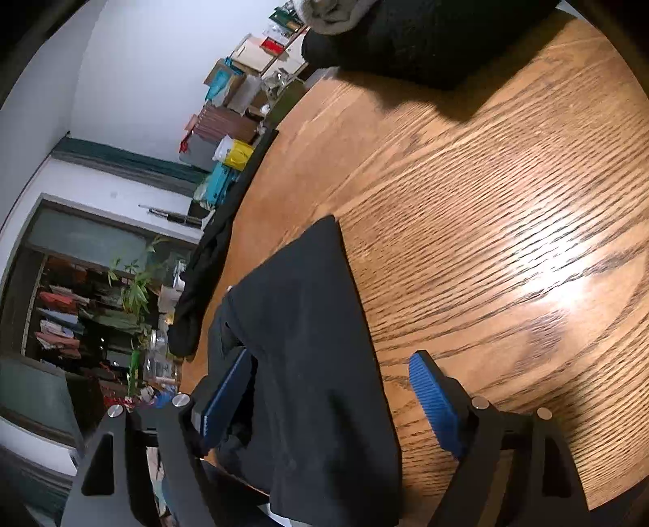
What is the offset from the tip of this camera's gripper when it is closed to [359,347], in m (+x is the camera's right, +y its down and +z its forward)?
(0.023, 0.011, 0.047)

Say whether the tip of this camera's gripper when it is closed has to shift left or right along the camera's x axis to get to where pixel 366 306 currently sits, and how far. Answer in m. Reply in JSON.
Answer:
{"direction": "right", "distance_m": 0.030}

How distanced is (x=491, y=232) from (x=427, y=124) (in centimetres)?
12.2

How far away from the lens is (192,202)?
98.43 inches

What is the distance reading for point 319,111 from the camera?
0.36 m

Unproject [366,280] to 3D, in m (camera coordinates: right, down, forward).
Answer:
(0.032, -0.001, 0.191)

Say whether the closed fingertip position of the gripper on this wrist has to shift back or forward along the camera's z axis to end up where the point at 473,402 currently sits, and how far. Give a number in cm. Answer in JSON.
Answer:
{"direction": "back", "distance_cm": 6.1}

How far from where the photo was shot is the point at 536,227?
0.329ft

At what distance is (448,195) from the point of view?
150 millimetres

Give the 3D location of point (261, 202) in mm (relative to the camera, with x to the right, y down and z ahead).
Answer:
(-113, -142, 417)

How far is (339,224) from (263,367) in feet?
0.54

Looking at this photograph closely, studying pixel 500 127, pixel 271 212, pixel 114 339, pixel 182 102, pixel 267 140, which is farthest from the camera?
pixel 114 339

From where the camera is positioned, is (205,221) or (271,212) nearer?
(271,212)

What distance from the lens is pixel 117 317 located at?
230.6 centimetres

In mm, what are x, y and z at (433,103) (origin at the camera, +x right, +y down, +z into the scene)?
(101, -166, 173)

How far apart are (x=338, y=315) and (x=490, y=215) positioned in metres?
0.13

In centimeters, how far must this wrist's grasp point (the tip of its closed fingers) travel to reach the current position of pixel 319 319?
8.0

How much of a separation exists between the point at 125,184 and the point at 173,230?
0.91m

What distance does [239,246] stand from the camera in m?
0.45

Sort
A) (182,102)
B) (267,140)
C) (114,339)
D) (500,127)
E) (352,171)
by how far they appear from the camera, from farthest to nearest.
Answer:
(114,339) > (182,102) > (267,140) > (352,171) > (500,127)

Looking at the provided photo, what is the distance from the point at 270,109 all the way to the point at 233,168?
71.4 centimetres

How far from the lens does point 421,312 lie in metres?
0.15

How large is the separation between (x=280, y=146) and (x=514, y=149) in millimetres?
431

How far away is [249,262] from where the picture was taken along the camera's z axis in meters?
0.39

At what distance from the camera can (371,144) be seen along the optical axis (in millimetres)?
227

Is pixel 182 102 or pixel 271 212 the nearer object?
pixel 271 212

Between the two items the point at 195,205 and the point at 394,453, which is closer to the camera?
the point at 394,453
